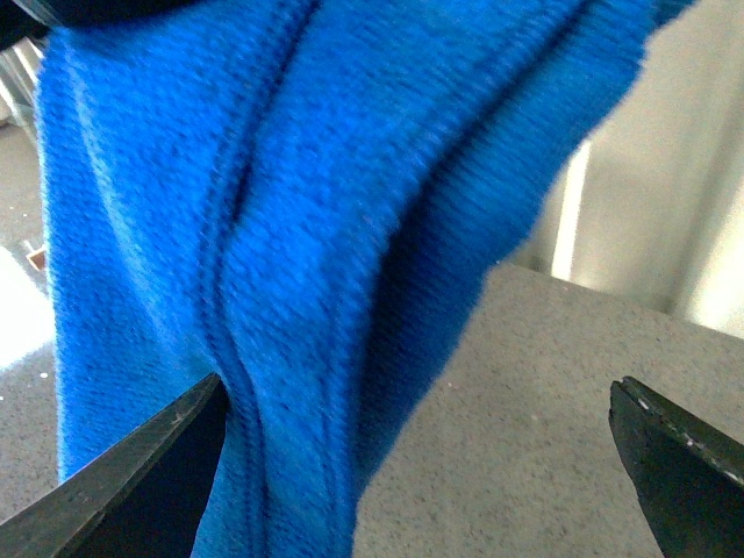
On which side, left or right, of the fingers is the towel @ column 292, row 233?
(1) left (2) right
(1)
